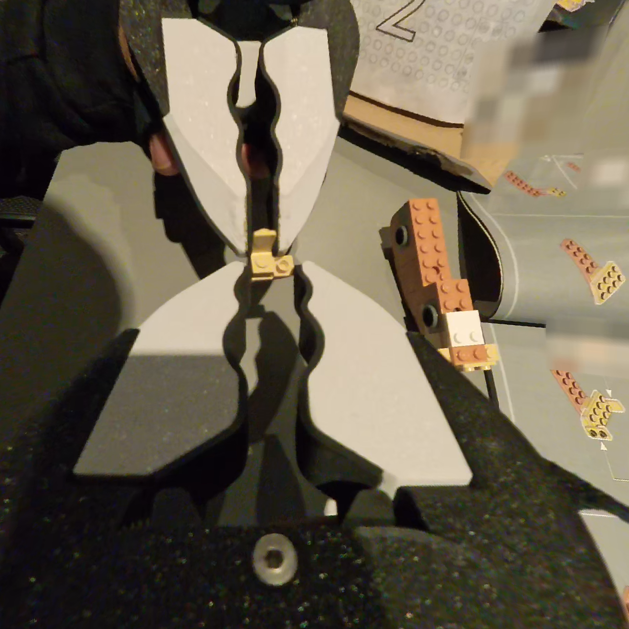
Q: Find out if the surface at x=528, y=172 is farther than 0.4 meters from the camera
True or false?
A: False.
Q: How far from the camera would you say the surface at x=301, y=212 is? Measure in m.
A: 0.138 meters.
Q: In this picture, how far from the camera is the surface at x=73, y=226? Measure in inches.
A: 8.4 inches.
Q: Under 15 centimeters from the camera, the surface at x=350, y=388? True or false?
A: True.
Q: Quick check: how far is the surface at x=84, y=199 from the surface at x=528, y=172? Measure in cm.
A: 30.5 centimeters.
